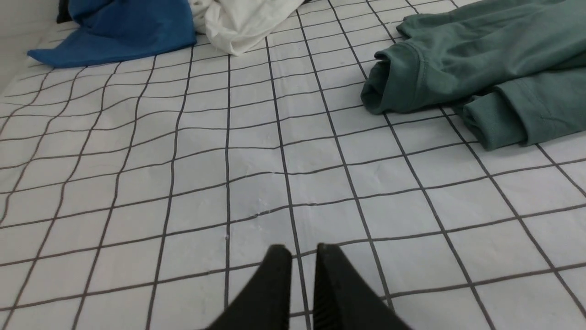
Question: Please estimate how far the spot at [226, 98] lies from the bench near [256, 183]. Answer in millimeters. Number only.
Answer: 142

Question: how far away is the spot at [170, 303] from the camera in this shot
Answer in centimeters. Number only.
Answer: 25.5

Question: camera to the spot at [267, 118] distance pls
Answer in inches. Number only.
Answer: 15.4

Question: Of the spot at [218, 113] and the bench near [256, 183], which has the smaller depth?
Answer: bench near [256, 183]

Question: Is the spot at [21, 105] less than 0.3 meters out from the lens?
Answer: no

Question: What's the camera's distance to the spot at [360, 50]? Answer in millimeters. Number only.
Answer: 467

